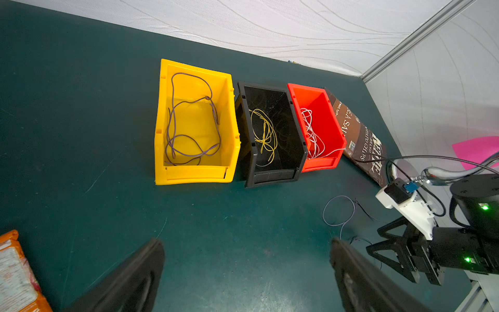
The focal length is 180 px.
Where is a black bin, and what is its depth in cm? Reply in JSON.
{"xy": [271, 99], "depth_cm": 38.6}
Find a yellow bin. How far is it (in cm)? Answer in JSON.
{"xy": [215, 168], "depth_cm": 28.1}
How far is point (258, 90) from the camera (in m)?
0.352
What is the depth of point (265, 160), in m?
0.375
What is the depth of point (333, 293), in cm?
32.9
